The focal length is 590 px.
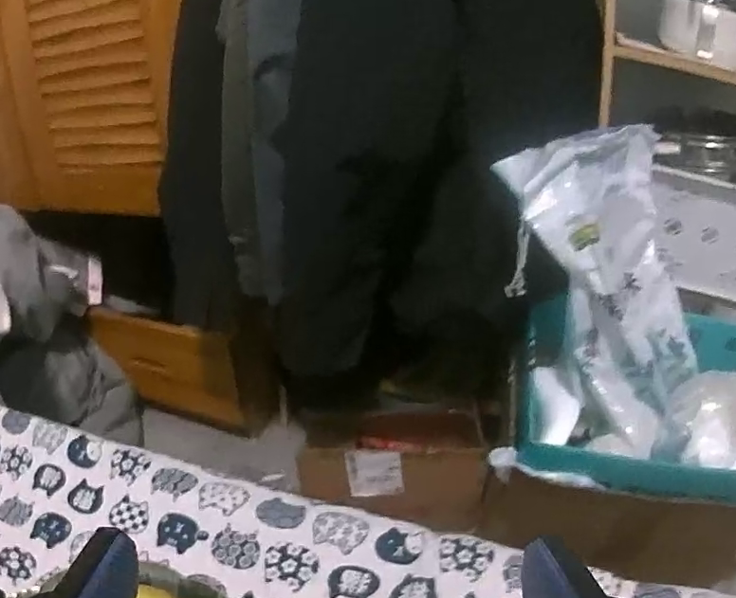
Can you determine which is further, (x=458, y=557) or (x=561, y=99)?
(x=561, y=99)

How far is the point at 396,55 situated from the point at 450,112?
86 mm

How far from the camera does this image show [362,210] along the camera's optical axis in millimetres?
605

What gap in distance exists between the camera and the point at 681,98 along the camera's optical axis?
877mm

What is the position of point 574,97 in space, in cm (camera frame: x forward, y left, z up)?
(66.0, -25.2, 25.3)

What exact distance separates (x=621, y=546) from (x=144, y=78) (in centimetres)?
83.7

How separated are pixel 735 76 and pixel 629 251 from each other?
30.0 centimetres

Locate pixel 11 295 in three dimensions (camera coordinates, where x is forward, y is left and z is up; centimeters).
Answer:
(77.2, 53.6, 2.3)

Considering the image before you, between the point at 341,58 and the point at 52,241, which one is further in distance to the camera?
the point at 52,241

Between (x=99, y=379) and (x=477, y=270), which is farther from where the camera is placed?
(x=99, y=379)

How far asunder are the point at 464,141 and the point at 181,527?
467 mm

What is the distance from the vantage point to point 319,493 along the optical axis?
797 mm

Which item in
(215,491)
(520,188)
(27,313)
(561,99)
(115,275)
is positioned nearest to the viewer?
(215,491)

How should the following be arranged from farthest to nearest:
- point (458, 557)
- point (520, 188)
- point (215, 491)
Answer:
point (520, 188) > point (215, 491) > point (458, 557)

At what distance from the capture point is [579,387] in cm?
61.7

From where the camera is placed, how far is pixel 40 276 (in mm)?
837

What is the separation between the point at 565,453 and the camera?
52.7 centimetres

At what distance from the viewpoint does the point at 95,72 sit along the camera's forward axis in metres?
0.745

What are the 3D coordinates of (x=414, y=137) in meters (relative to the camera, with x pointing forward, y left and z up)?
(0.580, -0.047, 0.165)

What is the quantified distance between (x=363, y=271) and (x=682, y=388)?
0.377 m

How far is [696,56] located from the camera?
65.1 cm

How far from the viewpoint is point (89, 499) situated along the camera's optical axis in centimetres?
45.7

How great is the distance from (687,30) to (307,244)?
1.928 feet
